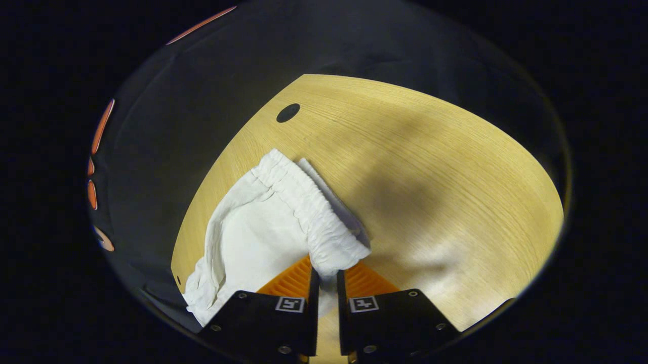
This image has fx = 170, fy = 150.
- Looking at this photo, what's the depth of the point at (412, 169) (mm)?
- 147 mm.
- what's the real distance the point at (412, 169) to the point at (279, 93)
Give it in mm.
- 408 mm.
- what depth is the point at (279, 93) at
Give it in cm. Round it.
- 37 cm.
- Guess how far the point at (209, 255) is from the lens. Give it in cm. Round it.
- 18 cm.
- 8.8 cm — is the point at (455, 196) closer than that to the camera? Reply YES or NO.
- NO.
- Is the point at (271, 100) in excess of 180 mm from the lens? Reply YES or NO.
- YES.
